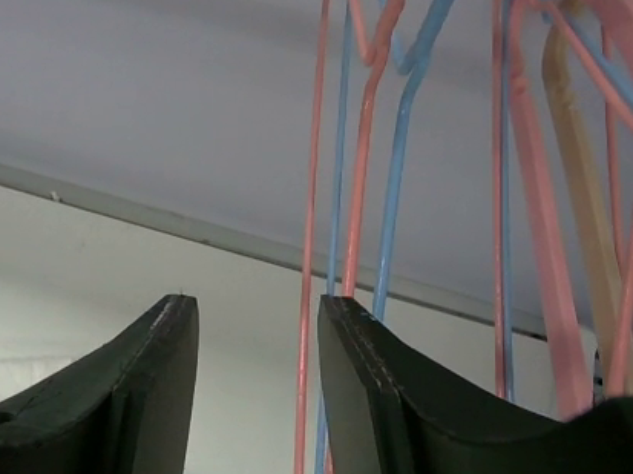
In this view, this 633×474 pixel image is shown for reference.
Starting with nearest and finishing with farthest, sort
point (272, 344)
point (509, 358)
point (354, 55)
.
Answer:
point (509, 358) → point (354, 55) → point (272, 344)

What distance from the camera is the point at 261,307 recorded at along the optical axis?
2.038 feet

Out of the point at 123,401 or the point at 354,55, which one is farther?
the point at 354,55

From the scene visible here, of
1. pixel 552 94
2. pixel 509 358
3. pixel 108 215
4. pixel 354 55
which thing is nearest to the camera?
pixel 509 358

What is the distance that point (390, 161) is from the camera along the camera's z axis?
53.9 centimetres

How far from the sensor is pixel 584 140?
0.344 meters

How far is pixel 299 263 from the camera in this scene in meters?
0.664

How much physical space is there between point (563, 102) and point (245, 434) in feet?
1.245

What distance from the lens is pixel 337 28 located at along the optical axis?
1.443 feet

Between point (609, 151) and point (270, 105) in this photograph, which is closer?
point (609, 151)

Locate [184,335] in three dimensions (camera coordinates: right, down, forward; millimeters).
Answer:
(-28, 21, 127)

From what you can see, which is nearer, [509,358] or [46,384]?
[46,384]

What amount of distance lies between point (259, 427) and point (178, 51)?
34.0cm

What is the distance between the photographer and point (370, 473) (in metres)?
0.086

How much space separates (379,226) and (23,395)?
21.50 inches

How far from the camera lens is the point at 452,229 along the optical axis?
0.598m

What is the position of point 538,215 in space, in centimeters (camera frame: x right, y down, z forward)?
(11.0, -1.1, 31.2)

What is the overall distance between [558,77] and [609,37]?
0.099m

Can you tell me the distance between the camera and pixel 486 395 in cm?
8.5

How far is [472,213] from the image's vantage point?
57.3 centimetres

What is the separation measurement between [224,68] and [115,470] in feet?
1.494

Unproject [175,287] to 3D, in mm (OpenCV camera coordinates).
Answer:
(-146, 52, 616)

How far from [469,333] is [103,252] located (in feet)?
1.290
